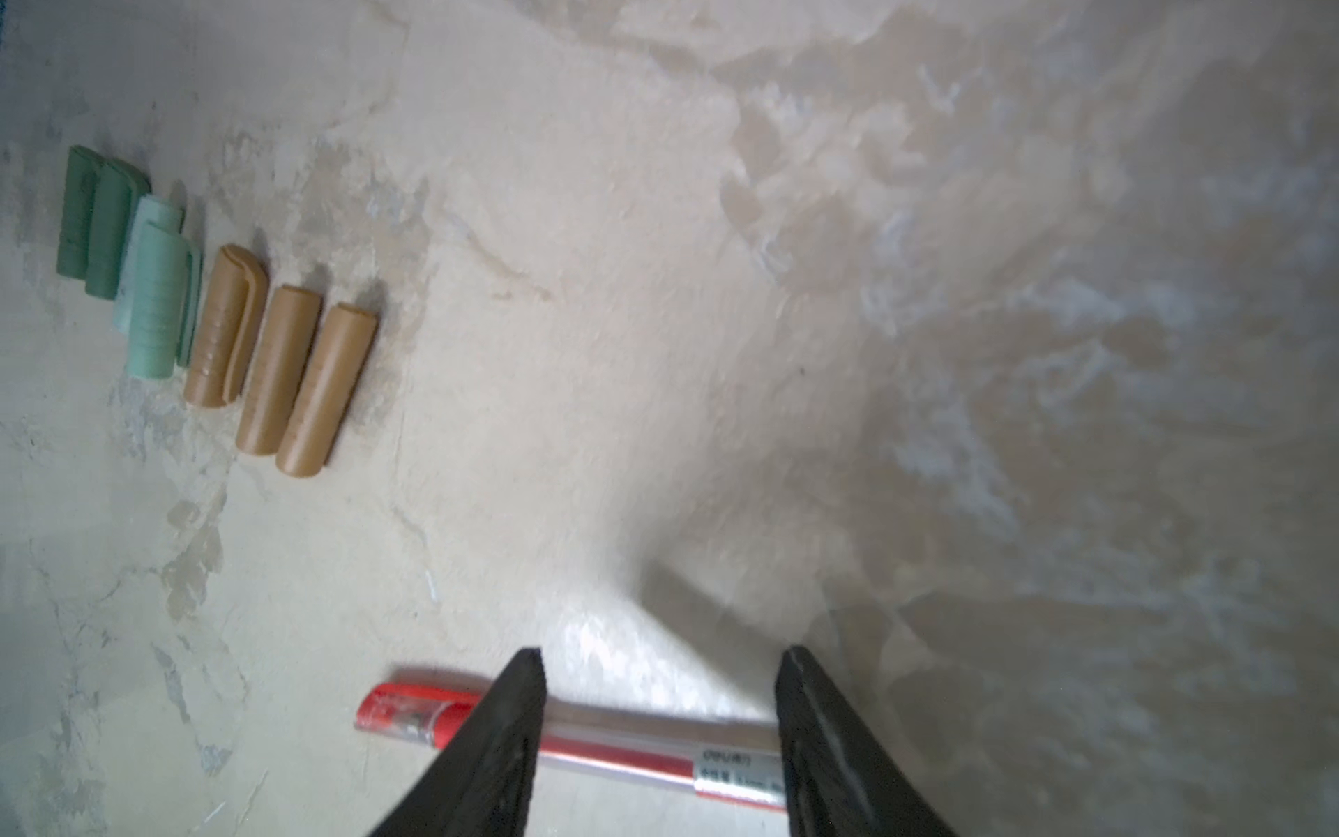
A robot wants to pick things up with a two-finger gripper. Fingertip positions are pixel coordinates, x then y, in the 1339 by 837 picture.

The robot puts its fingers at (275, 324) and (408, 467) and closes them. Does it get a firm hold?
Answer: No

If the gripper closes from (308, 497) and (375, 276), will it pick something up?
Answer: Yes

